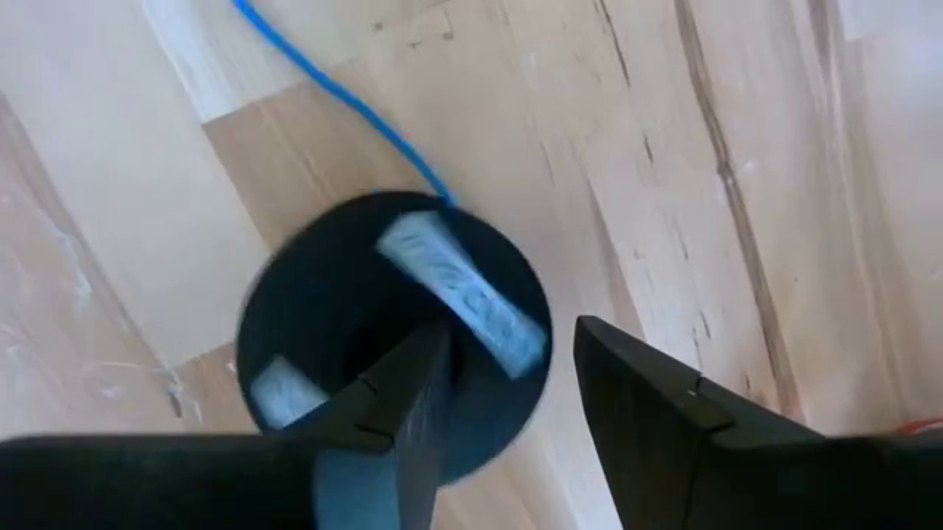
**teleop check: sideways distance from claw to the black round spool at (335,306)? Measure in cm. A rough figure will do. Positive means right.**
-4

